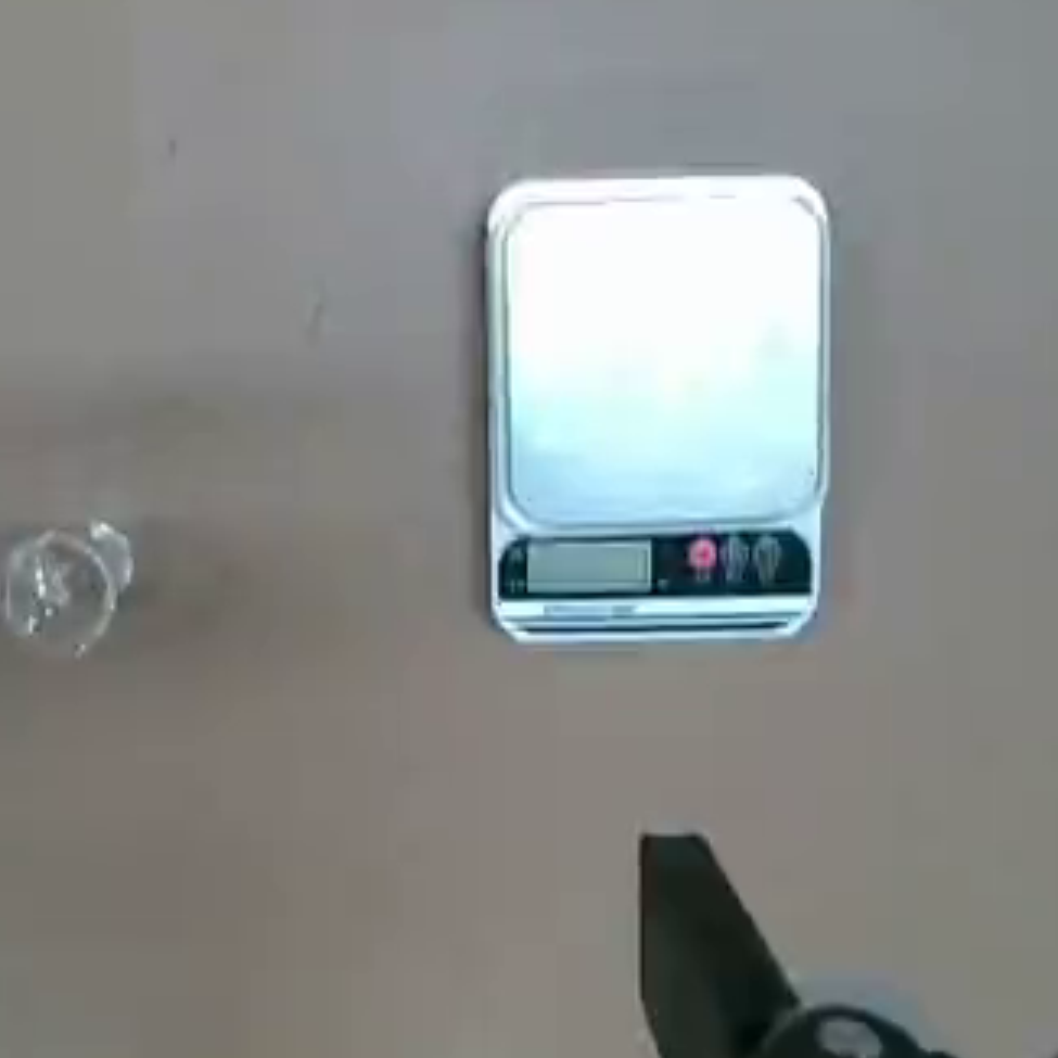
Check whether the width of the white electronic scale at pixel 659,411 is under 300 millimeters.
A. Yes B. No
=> A
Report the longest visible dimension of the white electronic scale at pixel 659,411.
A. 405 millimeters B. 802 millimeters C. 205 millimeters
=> C
